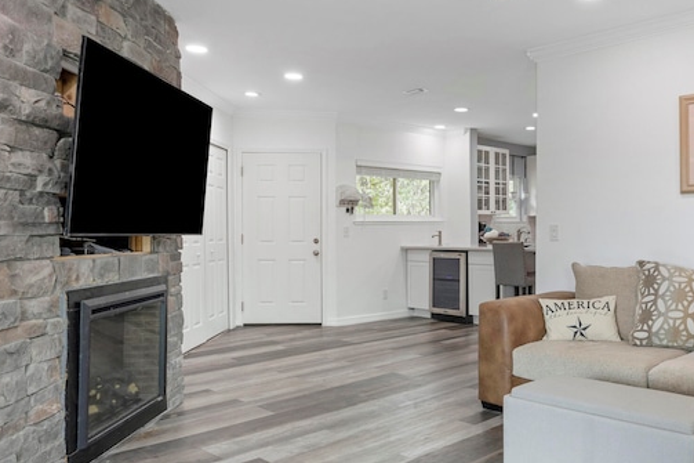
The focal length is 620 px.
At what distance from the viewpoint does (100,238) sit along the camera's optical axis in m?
3.37

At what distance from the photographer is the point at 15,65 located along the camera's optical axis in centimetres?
264

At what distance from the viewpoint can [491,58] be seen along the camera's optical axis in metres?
4.66

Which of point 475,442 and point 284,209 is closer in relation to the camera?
point 475,442

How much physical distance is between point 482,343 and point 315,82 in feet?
9.98

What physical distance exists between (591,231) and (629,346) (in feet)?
3.27

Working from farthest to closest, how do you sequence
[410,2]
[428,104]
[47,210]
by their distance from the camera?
[428,104] > [410,2] > [47,210]

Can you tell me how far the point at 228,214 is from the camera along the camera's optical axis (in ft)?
22.7

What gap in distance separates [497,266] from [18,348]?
458 centimetres

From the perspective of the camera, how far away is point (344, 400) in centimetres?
402

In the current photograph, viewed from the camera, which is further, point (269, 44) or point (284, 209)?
point (284, 209)

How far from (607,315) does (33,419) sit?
111 inches

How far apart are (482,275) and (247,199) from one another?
8.90ft

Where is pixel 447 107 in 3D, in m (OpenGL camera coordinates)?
(1.11, 1.34, -6.58)

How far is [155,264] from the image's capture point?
3.75m

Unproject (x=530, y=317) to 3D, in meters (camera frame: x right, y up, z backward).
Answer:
(1.10, -0.51, -3.56)

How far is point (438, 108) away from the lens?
6668 mm

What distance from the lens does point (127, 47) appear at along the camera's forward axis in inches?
140

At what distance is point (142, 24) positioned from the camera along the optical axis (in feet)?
12.2

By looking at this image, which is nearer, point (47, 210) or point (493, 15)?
point (47, 210)

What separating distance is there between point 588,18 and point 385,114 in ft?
11.6

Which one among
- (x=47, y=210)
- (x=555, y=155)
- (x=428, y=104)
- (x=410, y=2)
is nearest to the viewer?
(x=47, y=210)

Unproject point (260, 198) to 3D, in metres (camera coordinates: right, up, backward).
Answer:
(-0.89, 0.37, -7.18)
